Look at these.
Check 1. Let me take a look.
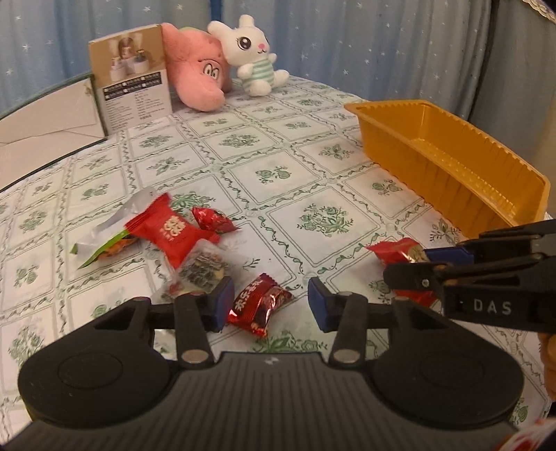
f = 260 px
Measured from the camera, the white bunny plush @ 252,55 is 0.429 meters away.
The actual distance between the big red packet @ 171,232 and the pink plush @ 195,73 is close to 0.359 meters.
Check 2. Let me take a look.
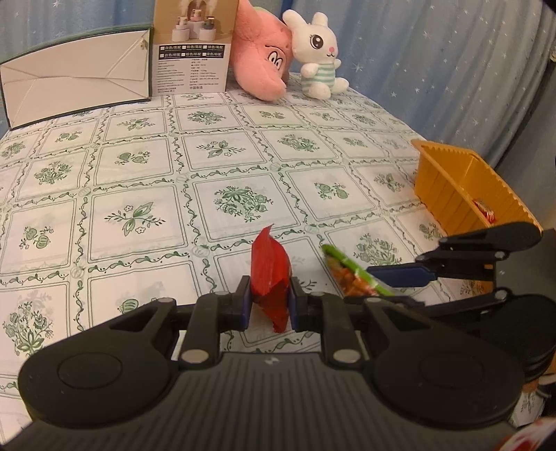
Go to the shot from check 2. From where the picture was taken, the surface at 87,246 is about 0.167 meters away.
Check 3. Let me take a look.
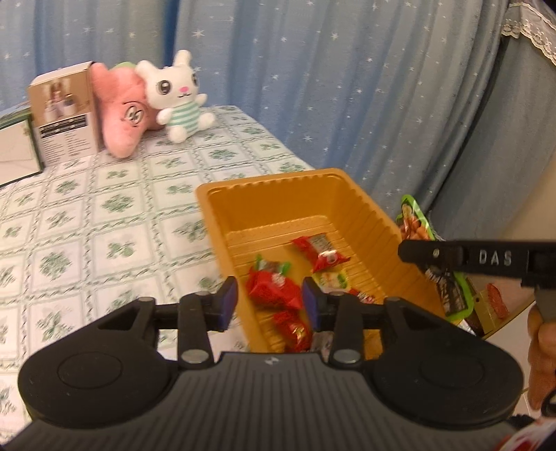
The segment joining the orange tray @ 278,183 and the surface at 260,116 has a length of 0.554 meters.
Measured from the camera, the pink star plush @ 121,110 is 0.412 meters away.
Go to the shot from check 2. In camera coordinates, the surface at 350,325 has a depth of 0.076 meters.
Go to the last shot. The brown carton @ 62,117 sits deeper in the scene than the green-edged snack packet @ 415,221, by 0.157 meters.
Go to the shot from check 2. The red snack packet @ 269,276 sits 0.128 meters from the camera.
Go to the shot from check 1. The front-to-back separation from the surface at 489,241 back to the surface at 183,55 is 0.260 meters.
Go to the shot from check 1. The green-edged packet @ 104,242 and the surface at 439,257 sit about 0.258 meters from each other.
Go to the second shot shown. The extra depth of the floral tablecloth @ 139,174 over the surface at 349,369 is 0.175 meters.
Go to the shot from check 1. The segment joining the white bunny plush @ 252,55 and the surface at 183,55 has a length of 0.131 meters.
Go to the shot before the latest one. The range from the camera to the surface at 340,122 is 0.406 meters.
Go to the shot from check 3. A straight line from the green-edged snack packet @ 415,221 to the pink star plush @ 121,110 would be 0.510 meters long.
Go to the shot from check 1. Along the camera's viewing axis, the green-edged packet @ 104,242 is 0.181 meters out.
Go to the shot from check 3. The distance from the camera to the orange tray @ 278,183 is 0.330 meters.
